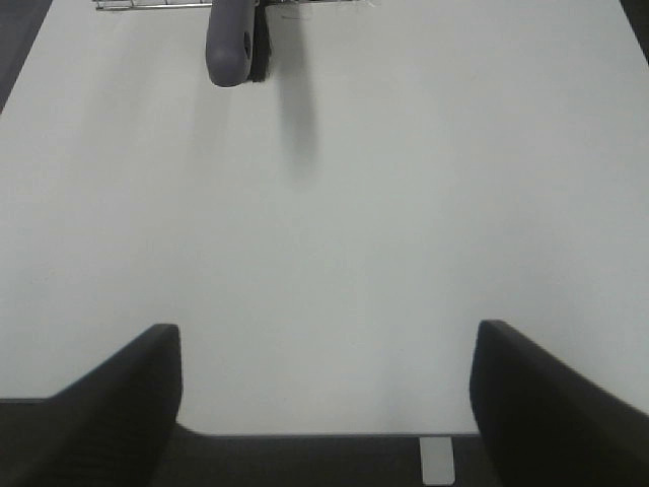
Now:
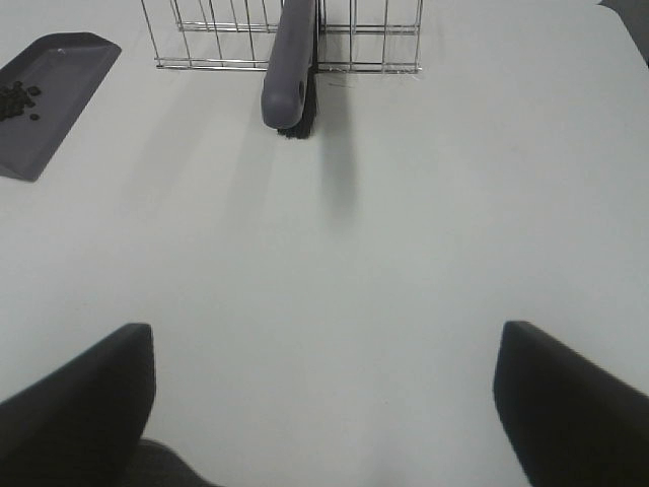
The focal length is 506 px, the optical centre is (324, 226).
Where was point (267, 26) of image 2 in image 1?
out of view
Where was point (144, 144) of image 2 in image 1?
[93, 100]
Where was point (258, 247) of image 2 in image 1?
[222, 202]
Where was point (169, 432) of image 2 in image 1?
hidden
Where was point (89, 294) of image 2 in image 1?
[59, 264]
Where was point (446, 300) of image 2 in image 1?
[409, 241]
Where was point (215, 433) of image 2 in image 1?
[198, 387]
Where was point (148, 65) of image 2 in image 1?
[87, 7]
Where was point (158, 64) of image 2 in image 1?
[98, 6]
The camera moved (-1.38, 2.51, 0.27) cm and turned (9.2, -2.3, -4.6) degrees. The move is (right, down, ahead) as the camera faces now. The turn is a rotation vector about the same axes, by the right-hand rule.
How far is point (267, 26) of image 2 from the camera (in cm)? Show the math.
Match in image 1: out of view, so can't triangulate
Depth by eye ≈ 63.5 cm
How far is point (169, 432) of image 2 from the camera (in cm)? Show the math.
Match in image 1: hidden, so can't triangulate
Depth by eye ≈ 33.0 cm
